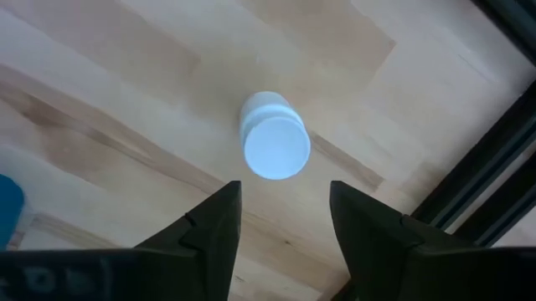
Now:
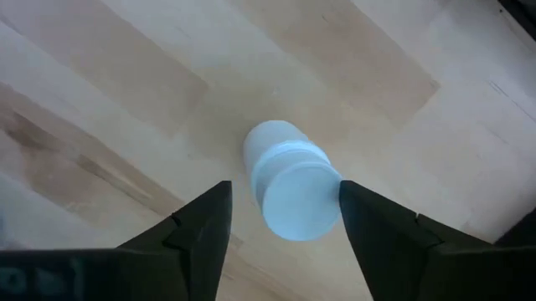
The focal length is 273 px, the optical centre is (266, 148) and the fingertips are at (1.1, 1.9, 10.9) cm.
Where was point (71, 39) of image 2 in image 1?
[72, 23]
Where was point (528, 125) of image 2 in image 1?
[471, 73]
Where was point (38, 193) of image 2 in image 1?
[58, 167]
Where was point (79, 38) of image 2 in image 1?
[79, 21]
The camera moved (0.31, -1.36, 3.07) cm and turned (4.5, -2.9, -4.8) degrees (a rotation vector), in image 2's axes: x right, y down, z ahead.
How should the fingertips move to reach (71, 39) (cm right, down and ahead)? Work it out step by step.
In image 1: (72, 23)
Lens distortion: small
Corrected for the turn = (72, 23) rotated by (-4.5, 2.9, 4.8) degrees = (107, 38)
Parallax in x = 107 − 71 = 36 px
Pixels from centre = 107 − 266 = -159 px
Depth = (focal length × move right − pixels from centre × move ahead) / parallax = (273 × 0.31 − (-159) × 3.07) / 36 = (84.63 − (-488.13)) / 36 = 572.76 / 36 = 15.9 cm
Right of the camera ≈ -11.6 cm
Down from the camera ≈ -6.4 cm
Offset = (right, down, depth) − fingertips = (-11.6, -6.4, 15.9) − (1.1, 1.9, 10.9) = (-12.7, -8.3, 5.0) cm
Between the fingers? no
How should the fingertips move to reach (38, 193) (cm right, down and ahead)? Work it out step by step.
In image 1: (58, 167)
Lens distortion: small
Corrected for the turn = (58, 167) rotated by (-4.5, 2.9, 4.8) degrees = (76, 171)
Parallax in x = 76 − 38 = 38 px
Pixels from centre = 76 − 266 = -190 px
Depth = (focal length × move right − pixels from centre × move ahead) / parallax = (273 × 0.31 − (-190) × 3.07) / 38 = (84.63 − (-583.3)) / 38 = 667.93 / 38 = 17.6 cm
Right of the camera ≈ -15.0 cm
Down from the camera ≈ 3.0 cm
Offset = (right, down, depth) − fingertips = (-15.0, 3.0, 17.6) − (1.1, 1.9, 10.9) = (-16.1, 1.1, 6.7) cm
Between the fingers? no
